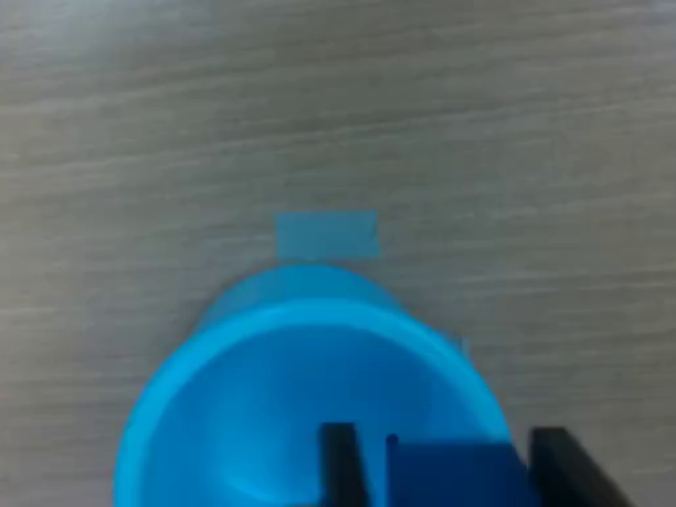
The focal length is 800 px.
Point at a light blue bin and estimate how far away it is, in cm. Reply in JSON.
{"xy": [303, 347], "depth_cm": 26.3}
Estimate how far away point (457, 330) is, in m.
0.27
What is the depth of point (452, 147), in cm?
26.1
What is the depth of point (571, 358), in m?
0.27
